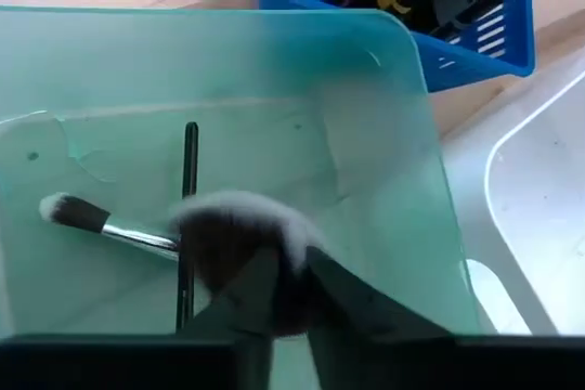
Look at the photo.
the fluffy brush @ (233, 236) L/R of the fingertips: Left.
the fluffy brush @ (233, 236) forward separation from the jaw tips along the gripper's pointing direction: 1.8 centimetres.
